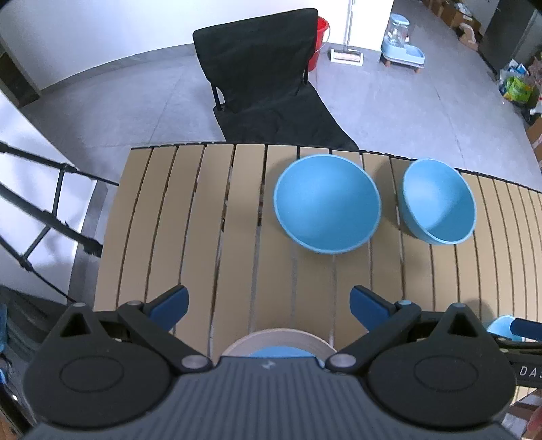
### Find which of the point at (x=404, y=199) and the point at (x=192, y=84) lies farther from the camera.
the point at (x=192, y=84)

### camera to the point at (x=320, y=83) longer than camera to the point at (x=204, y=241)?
yes

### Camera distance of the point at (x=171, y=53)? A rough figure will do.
about 128 centimetres

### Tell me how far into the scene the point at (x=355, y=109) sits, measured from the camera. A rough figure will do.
about 108 centimetres

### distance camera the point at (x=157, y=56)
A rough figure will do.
about 128 centimetres

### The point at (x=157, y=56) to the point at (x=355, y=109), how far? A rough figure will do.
about 131 centimetres

